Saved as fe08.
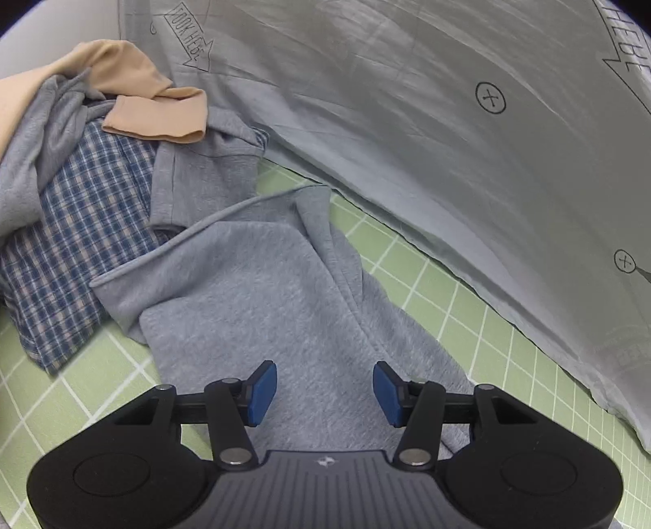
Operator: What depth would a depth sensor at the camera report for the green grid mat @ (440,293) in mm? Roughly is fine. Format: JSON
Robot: {"result_mm": 255}
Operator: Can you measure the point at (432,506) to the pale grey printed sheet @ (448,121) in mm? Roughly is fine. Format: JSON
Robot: {"result_mm": 260}
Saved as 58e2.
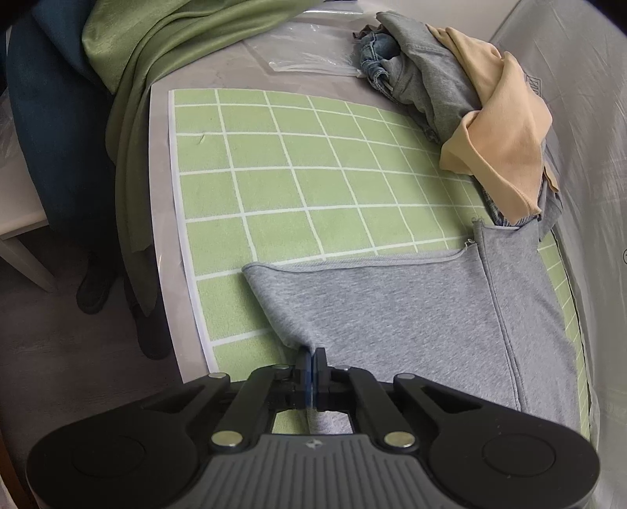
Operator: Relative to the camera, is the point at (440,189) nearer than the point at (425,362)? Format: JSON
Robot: {"result": false}
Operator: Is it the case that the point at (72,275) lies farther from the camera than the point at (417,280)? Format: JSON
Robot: {"result": true}
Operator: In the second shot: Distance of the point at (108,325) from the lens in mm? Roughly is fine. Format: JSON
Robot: {"result_mm": 643}
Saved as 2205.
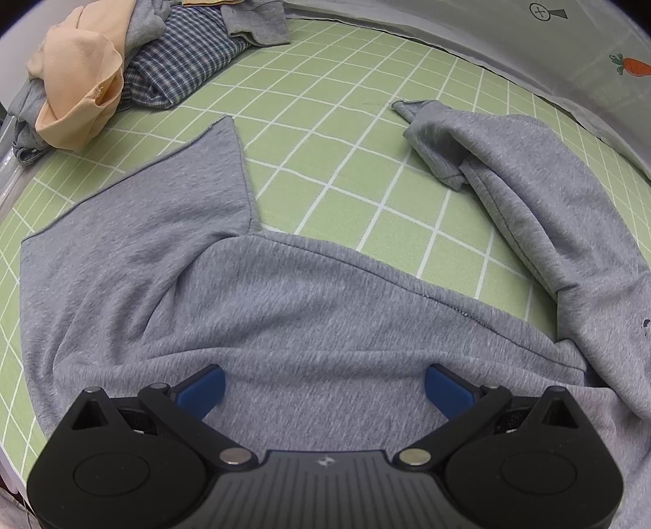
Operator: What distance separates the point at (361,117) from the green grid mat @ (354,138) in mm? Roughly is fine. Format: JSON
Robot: {"result_mm": 31}
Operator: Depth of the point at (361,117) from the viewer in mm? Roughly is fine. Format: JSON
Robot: {"result_mm": 216}
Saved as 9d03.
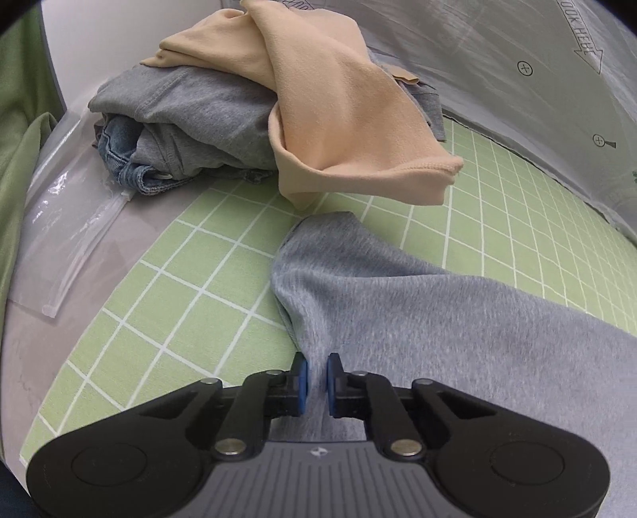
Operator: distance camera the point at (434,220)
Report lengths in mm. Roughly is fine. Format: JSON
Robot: {"result_mm": 252}
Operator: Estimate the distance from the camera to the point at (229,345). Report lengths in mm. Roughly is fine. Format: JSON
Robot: {"result_mm": 157}
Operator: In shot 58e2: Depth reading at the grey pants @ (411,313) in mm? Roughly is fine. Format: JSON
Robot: {"result_mm": 209}
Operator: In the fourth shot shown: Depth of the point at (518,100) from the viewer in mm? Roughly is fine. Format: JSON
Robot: {"result_mm": 310}
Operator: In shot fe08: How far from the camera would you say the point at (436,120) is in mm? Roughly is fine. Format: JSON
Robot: {"result_mm": 214}
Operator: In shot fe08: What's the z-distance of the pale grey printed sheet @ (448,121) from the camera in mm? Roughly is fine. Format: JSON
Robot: {"result_mm": 207}
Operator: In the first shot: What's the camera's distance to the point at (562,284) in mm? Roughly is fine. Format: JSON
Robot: {"result_mm": 220}
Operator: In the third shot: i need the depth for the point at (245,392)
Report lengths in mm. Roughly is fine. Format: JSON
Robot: {"result_mm": 136}
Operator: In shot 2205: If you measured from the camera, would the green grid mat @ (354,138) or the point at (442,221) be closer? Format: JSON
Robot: {"result": "point at (442,221)"}
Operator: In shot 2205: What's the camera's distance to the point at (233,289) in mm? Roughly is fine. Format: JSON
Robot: {"result_mm": 153}
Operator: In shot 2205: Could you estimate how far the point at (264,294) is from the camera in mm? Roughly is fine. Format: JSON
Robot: {"result_mm": 152}
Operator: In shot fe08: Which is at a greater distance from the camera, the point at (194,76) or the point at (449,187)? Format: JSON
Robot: {"result": "point at (194,76)"}
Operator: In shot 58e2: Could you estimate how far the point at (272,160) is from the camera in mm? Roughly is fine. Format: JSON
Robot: {"result_mm": 201}
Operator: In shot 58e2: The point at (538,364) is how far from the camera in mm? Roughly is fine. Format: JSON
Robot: {"result_mm": 291}
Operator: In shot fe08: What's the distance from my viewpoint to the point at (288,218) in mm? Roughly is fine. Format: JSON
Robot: {"result_mm": 242}
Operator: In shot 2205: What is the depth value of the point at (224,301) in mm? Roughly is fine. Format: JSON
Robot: {"result_mm": 152}
